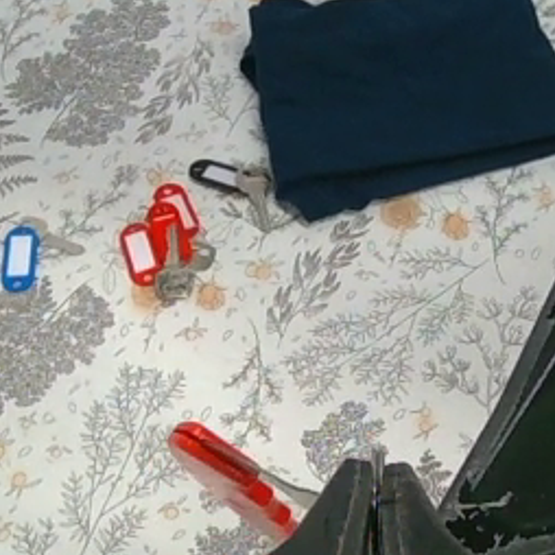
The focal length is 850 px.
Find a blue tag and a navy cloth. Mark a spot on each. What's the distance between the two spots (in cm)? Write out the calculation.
Blue tag: pixel (22, 241), depth ≈ 57.6 cm
Navy cloth: pixel (427, 86), depth ≈ 60.7 cm
Gap in the image plane ≈ 30.0 cm
Depth gap = 60.7 − 57.6 = 3.1 cm
Total distance = √(gap in the image plane² + depth gap²) = √(30.0² + 3.1²) = 30.2 cm
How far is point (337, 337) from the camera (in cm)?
55.3
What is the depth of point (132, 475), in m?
0.51
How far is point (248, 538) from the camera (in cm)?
50.0
